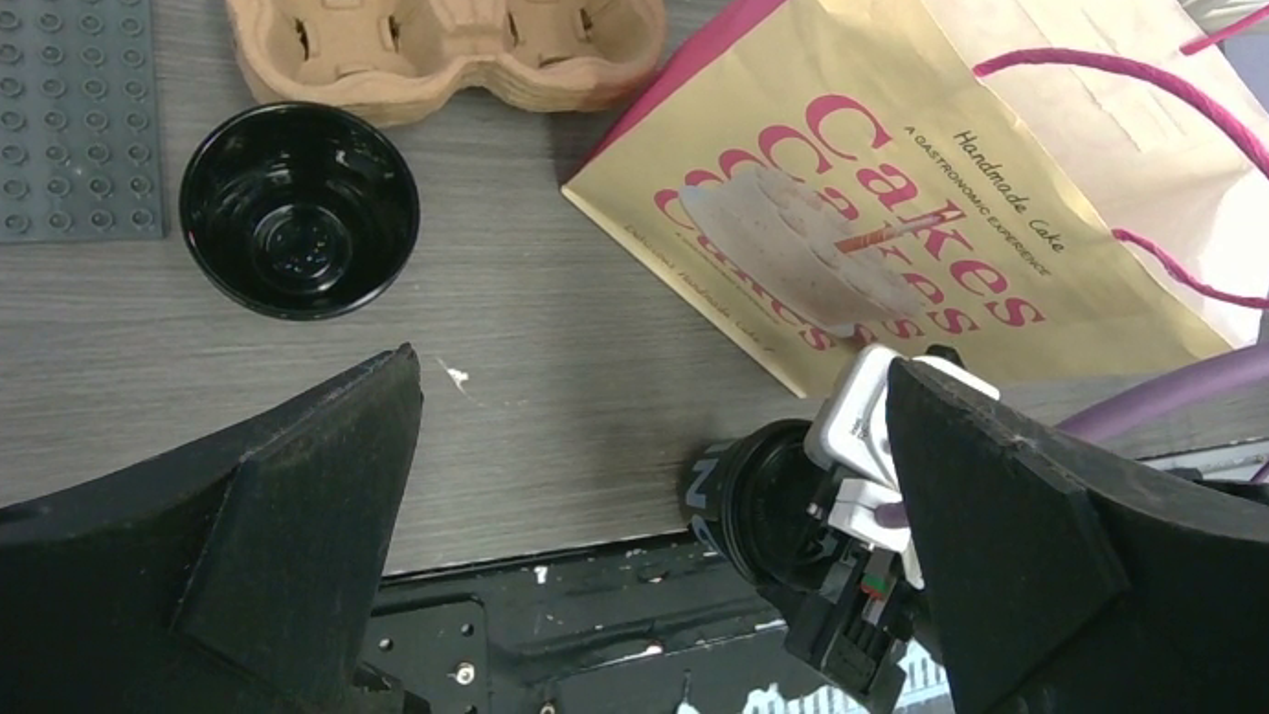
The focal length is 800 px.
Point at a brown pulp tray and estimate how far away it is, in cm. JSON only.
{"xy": [392, 11], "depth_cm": 41.5}
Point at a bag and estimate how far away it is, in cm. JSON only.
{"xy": [909, 167], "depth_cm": 29.5}
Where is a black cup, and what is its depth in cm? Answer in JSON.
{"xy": [300, 210], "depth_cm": 39.5}
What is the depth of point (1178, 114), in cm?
33.9
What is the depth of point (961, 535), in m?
0.11
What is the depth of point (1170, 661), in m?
0.07
